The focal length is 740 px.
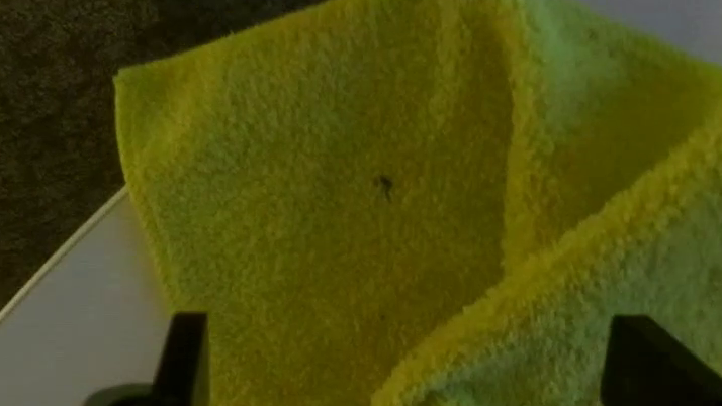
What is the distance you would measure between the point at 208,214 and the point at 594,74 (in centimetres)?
12.0

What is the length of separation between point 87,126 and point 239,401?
0.886 metres

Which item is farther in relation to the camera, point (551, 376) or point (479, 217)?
point (479, 217)

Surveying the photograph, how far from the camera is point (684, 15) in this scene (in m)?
0.223

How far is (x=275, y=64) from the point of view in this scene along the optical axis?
22.3cm

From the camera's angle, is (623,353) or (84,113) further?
(84,113)

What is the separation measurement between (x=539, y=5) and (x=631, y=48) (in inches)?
1.08

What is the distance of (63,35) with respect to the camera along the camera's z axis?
1017 mm

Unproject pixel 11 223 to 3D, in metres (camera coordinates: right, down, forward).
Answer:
(-0.529, 0.031, 1.069)

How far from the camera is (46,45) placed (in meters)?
1.021

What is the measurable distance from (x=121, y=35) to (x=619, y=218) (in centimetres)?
94.7

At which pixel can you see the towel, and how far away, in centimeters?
(306, 201), 23.4 centimeters

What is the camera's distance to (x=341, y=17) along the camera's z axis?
0.220 metres

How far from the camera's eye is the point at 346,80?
0.737 ft

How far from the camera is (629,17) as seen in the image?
0.223 metres

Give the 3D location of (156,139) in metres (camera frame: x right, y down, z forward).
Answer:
(-0.065, -0.020, 0.231)

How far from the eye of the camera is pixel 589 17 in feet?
0.707
